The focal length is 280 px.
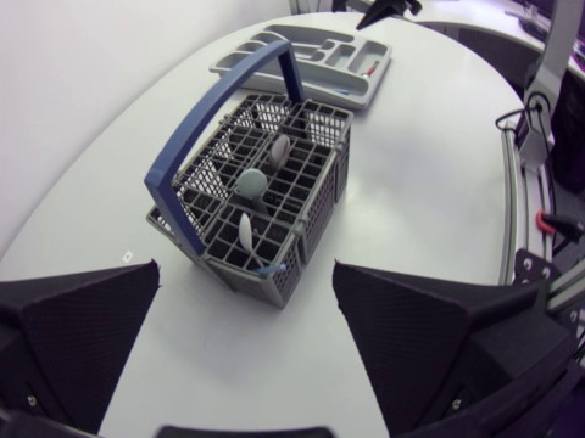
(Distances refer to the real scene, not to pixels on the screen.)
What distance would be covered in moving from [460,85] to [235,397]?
72.0 centimetres

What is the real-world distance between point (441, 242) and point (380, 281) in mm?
311

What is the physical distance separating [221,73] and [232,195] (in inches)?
16.21

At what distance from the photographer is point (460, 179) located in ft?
1.25

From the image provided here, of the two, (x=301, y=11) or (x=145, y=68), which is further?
(x=301, y=11)

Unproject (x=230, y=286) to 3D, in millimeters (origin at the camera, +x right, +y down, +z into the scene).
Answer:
(-70, 81, 313)

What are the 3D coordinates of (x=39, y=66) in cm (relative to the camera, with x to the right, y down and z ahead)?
(-54.4, -33.7, 34.2)

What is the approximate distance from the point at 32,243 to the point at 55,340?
24.57 inches

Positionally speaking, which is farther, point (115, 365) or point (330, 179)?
point (330, 179)

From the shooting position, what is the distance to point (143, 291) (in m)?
0.08

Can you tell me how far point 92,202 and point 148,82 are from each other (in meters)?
0.43

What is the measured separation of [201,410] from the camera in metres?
0.25

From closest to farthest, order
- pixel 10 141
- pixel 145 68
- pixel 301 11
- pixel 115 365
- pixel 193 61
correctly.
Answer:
pixel 115 365, pixel 10 141, pixel 145 68, pixel 193 61, pixel 301 11

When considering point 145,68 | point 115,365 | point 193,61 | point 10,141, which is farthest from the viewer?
point 193,61

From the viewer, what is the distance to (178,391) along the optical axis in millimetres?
266

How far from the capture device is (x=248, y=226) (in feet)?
0.69

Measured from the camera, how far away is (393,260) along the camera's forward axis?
0.33 meters

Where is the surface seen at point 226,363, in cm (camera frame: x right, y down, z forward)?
(-7.0, 17.0, 28.5)

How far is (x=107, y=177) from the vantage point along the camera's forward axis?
1.546 feet

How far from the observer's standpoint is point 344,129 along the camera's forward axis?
287mm

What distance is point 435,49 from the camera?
60.0cm

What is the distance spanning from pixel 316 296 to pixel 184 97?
54.3 centimetres
